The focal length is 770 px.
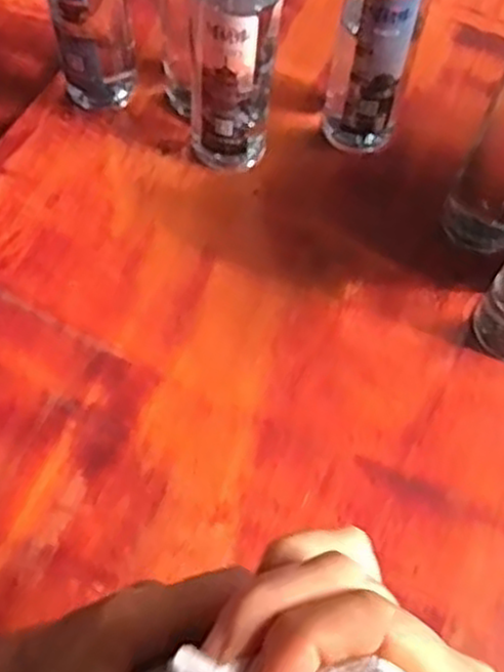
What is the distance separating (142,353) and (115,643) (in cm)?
25.7

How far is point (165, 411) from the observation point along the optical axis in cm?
46.4

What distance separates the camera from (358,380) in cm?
47.9

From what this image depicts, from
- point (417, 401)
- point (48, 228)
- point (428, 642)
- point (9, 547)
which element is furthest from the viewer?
point (48, 228)

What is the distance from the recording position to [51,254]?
0.52 m

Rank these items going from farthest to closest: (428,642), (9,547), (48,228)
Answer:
(48,228)
(9,547)
(428,642)

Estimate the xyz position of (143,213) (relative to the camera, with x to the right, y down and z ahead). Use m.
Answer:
(-0.075, -0.084, 0.538)

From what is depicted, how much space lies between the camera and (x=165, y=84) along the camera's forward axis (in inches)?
23.53

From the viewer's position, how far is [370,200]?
1.826 feet

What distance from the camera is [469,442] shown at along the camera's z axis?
1.526 ft

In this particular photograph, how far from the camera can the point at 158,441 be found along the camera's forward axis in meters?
0.45

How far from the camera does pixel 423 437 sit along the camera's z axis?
1.524 feet

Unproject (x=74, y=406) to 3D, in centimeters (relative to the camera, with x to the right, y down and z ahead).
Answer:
(-10.8, 4.3, 46.0)

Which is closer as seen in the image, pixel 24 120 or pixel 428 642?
pixel 428 642

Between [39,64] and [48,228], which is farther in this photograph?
[39,64]

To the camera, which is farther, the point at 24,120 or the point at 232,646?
the point at 24,120

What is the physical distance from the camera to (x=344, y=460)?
0.45 metres

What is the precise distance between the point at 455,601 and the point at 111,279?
29.2 cm

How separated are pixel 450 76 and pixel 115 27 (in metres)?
0.27

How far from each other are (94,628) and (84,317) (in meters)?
0.28

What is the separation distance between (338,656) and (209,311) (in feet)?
1.05

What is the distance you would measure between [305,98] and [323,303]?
183mm

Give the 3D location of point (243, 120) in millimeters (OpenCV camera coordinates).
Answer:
(-6, -141, 518)
